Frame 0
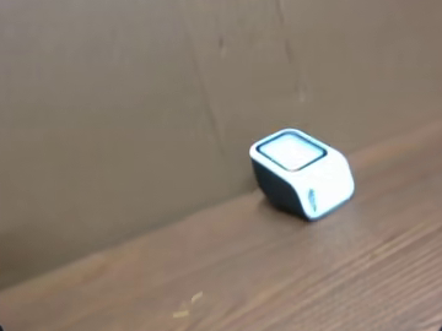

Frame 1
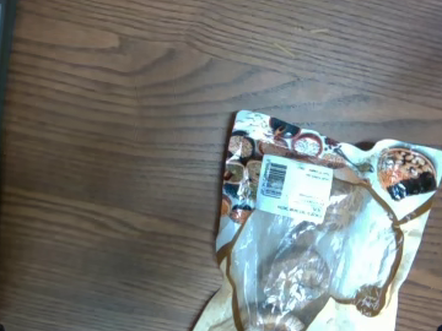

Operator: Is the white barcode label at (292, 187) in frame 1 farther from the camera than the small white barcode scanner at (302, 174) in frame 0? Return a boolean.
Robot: False
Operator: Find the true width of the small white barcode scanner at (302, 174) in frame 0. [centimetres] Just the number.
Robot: 12.1
